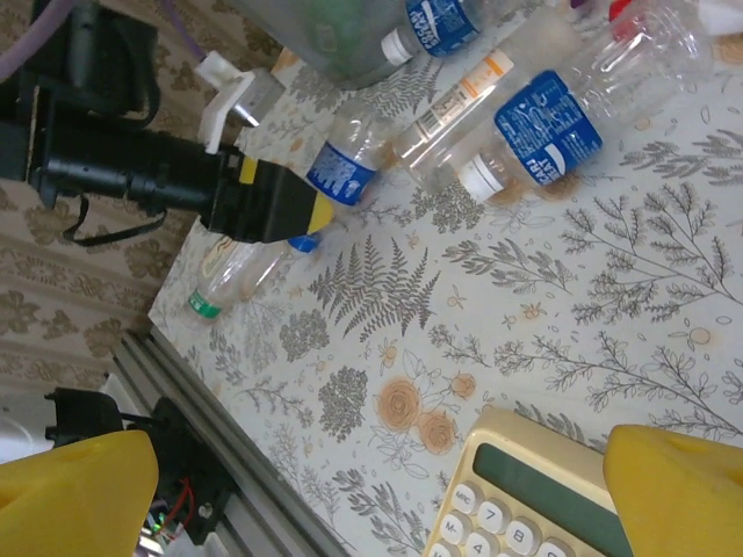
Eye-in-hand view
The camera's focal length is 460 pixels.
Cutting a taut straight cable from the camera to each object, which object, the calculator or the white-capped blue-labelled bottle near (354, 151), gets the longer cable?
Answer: the white-capped blue-labelled bottle
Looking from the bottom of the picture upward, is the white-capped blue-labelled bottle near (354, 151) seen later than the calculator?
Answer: yes
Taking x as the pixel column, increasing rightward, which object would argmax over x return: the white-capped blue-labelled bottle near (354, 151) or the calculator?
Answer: the calculator
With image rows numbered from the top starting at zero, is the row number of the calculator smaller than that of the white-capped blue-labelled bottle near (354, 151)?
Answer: no
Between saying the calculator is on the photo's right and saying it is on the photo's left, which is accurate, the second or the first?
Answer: the first
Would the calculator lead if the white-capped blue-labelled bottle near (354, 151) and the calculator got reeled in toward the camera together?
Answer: yes
